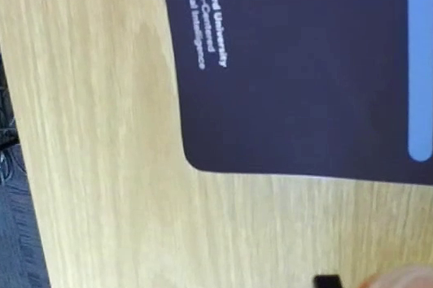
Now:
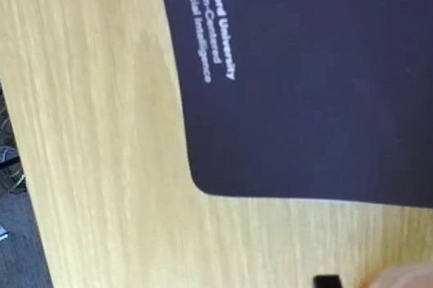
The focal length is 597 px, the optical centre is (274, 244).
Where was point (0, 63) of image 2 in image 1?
[4, 47]
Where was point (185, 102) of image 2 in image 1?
[180, 86]
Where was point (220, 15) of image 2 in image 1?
[215, 9]
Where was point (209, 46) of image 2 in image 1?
[204, 37]
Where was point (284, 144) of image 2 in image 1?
[269, 125]
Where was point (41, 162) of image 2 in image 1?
[39, 141]
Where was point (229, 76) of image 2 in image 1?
[222, 63]
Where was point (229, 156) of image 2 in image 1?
[219, 135]
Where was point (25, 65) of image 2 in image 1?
[29, 50]
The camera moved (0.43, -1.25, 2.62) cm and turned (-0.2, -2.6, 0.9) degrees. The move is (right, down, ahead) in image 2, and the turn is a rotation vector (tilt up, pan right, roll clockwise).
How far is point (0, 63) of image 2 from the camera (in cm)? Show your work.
Match in image 1: (4, 47)
Lens distortion: small
Corrected for the turn = (4, 47) rotated by (0.2, 2.6, -0.9) degrees = (33, 52)
Shift in x = 33 − 0 = 33 px
Pixels from centre = 33 − 274 = -241 px
Depth = (focal length × move right − pixels from centre × move ahead) ÷ shift = (597 × 0.43 − (-241) × 2.62) ÷ 33 = (256.71 − (-631.42)) ÷ 33 = 888.13 ÷ 33 = 26.9 cm
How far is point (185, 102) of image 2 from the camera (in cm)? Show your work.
Match in image 1: (180, 86)
Lens distortion: small
Corrected for the turn = (180, 86) rotated by (0.2, 2.6, -0.9) degrees = (205, 86)
Shift in x = 205 − 185 = 20 px
Pixels from centre = 205 − 274 = -69 px
Depth = (focal length × move right − pixels from centre × move ahead) ÷ shift = (597 × 0.43 − (-69) × 2.62) ÷ 20 = (256.71 − (-180.78)) ÷ 20 = 437.49 ÷ 20 = 21.9 cm
